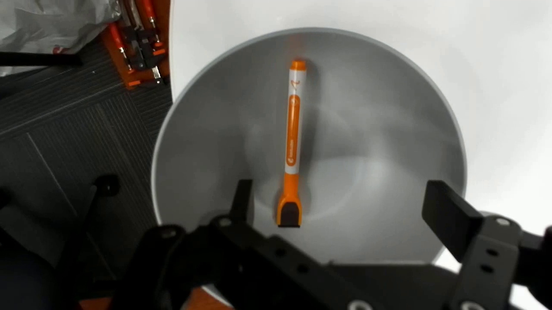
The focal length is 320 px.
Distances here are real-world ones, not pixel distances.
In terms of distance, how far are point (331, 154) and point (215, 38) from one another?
4.51 inches

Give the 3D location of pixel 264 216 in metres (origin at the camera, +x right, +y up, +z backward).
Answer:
(-0.011, -0.045, -0.237)

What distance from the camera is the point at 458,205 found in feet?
0.42

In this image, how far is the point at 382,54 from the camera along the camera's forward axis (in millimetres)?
159

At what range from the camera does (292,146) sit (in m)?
0.21

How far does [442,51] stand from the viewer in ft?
0.70

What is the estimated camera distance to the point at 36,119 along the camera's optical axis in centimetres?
95.5

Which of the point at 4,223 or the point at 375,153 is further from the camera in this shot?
the point at 4,223

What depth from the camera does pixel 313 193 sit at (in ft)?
0.79

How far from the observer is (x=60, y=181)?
3.309 feet

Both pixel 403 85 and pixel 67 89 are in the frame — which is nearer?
pixel 403 85

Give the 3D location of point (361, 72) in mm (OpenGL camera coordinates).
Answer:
(49, 50, -189)

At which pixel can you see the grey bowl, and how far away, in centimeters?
(371, 91), 20.3 centimeters

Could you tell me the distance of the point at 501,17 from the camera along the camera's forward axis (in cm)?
20.7

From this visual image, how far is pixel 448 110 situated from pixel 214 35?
14.9cm

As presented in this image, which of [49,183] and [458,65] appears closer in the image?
[458,65]

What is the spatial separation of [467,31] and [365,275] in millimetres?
195

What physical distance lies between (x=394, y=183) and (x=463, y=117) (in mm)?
68
